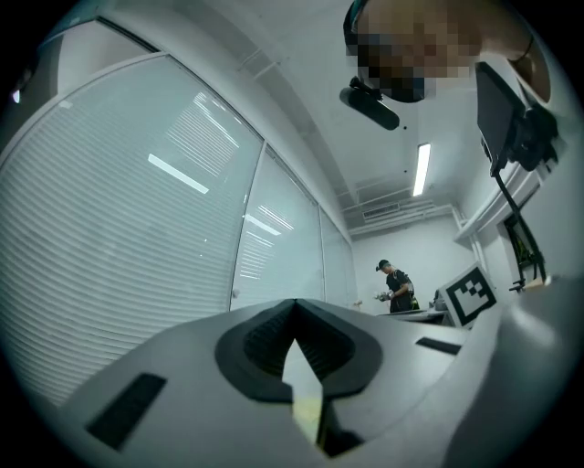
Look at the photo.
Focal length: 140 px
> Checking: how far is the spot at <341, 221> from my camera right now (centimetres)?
That's 312.7 cm.
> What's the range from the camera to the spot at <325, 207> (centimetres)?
About 218.5 cm from the camera.
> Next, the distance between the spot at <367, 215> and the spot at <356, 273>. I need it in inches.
I'd say 62.1 in.
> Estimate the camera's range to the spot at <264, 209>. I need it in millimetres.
About 937 mm.
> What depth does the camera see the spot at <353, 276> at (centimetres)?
Approximately 297.1 cm.
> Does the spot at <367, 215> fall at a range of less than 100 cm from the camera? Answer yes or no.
no
